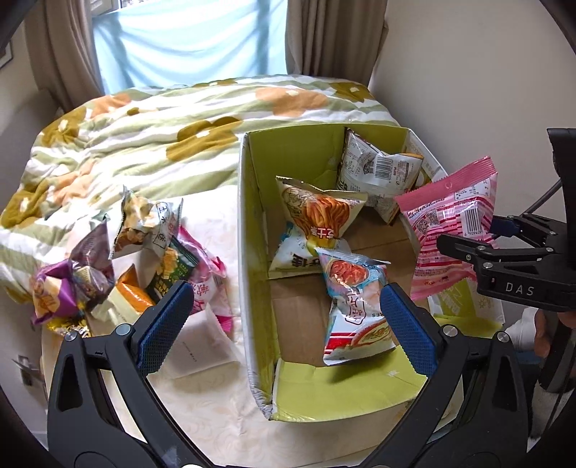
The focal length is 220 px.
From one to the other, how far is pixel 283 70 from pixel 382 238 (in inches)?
56.44

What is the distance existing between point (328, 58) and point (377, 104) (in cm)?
49.8

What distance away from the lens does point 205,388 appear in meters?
0.211

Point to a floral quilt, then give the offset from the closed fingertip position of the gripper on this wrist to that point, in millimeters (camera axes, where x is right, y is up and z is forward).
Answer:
(143,136), offset (-594, 379, 595)

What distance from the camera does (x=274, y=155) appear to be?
30.5 centimetres

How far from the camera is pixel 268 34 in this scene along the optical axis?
1047 millimetres

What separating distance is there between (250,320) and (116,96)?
56.02 inches

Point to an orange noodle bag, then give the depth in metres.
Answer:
[320, 212], 0.256 metres

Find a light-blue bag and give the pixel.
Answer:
(355, 306)

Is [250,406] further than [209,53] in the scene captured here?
No

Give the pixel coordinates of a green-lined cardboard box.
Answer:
(253,223)

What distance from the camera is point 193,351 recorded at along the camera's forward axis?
0.201 metres

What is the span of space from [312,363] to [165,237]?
25.4cm

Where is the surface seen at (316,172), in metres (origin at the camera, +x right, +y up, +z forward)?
(0.045, 0.075, 0.339)

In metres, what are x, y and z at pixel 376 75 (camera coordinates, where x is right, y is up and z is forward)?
(0.561, 0.924, 1.105)

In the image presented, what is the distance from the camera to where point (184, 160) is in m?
0.669

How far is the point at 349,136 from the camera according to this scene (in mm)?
290

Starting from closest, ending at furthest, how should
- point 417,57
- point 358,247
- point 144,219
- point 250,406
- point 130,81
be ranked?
1. point 250,406
2. point 144,219
3. point 358,247
4. point 417,57
5. point 130,81

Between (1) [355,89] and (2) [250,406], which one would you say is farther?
(1) [355,89]

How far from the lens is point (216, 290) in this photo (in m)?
0.267

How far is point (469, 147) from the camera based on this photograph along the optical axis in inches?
24.31
